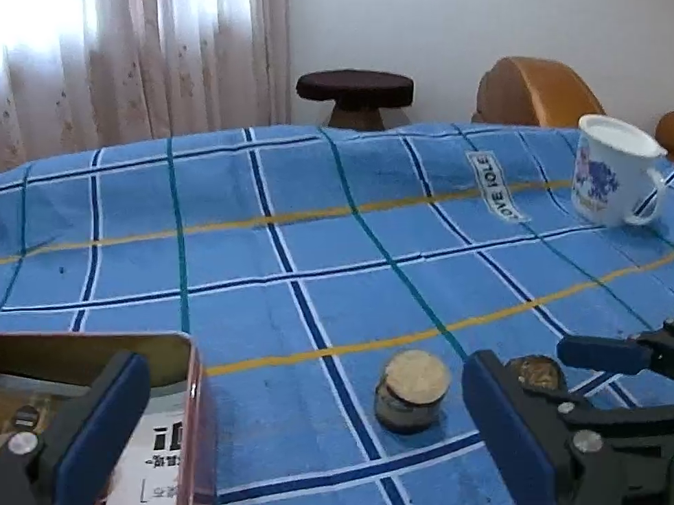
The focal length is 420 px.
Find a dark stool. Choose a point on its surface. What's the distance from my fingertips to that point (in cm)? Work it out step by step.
Where the fingertips would meet: at (303, 349), depth ≈ 13.1 cm
Dark stool: at (359, 94), depth ≈ 193.5 cm
Ahead = object depth - fingertip depth = 193.5 - 13.1 = 180.4 cm
Right of the fingertips ≈ 26.8 cm
Down from the fingertips ≈ -74.1 cm
Total distance = sqrt(ahead^2 + right^2 + down^2) = sqrt(180.4^2 + 26.8^2 + (-74.1)^2) = 196.9 cm
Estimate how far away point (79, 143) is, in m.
1.137
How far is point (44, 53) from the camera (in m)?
0.933
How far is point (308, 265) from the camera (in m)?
0.312
